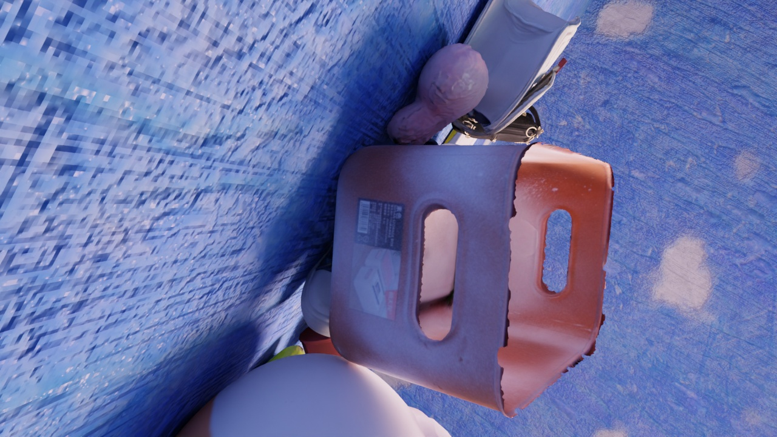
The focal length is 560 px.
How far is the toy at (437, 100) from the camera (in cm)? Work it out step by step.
Edge pixels: (469, 45), (403, 144)
Physical size ≈ 10.3 cm
Size in pixels = √((469 − 403)² + (144 − 45)²) = 119 px
Depth = focal length × physical size ÷ size in pixels = 560 × 10.3 ÷ 119 = 48.5 cm
